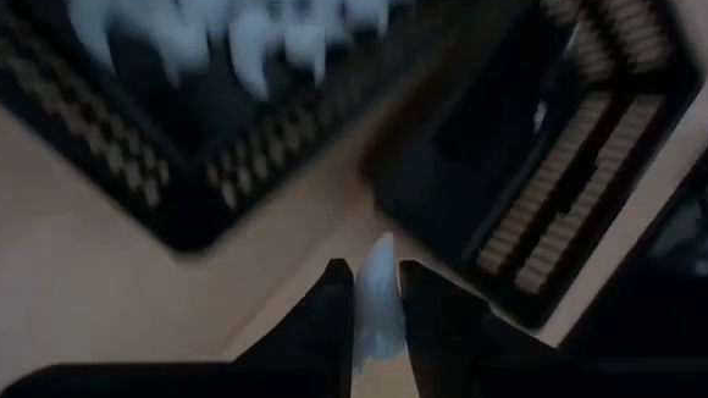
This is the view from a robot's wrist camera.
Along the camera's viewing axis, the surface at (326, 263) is 19 centimeters out.
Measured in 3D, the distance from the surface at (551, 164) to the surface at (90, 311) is 24 centimeters.
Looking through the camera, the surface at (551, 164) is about 22 centimeters away.
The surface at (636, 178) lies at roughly 19 centimeters from the camera.
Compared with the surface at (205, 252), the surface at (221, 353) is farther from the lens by 6 centimeters.
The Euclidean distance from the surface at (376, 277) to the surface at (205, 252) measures 5 centimeters.
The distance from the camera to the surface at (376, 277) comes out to 10 centimeters.
